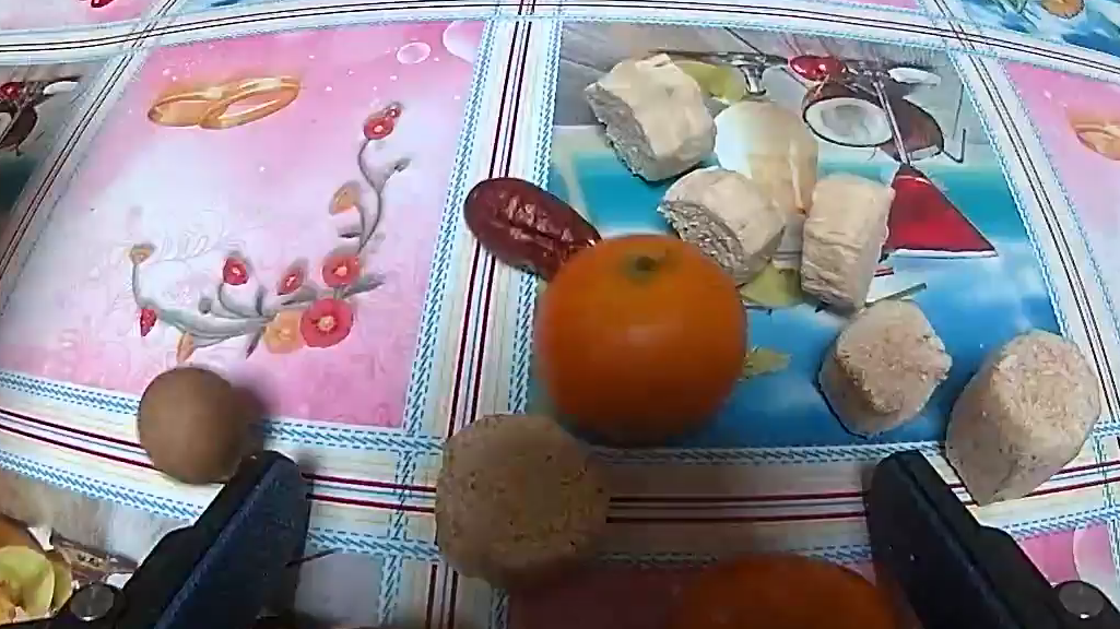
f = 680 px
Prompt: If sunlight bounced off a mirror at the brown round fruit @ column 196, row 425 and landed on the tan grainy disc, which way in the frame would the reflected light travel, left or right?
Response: Right

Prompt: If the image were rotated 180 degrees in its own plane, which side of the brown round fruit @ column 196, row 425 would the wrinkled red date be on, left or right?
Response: Left

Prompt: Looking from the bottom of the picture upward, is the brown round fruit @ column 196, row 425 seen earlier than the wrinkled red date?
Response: Yes

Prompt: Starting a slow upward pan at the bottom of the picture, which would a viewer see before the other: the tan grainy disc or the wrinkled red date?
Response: The tan grainy disc

